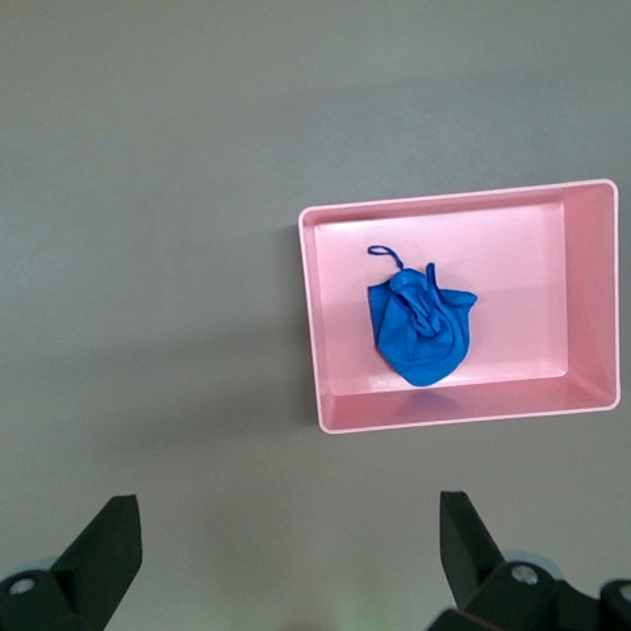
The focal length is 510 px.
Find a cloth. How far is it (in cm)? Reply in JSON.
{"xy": [423, 329], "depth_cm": 58.0}
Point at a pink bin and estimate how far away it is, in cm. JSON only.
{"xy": [584, 304], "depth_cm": 57.5}
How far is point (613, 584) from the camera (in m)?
0.099
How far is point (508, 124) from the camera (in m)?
0.582
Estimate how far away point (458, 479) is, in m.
0.653
